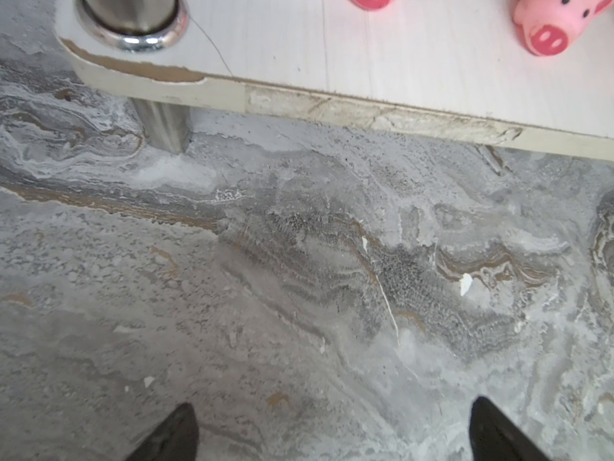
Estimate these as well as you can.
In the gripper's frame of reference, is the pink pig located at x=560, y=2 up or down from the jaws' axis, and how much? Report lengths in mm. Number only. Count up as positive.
102
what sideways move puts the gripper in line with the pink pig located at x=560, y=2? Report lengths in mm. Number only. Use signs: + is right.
95
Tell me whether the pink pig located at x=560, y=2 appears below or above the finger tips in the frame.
above
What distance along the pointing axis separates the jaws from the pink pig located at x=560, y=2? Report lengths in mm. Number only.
102
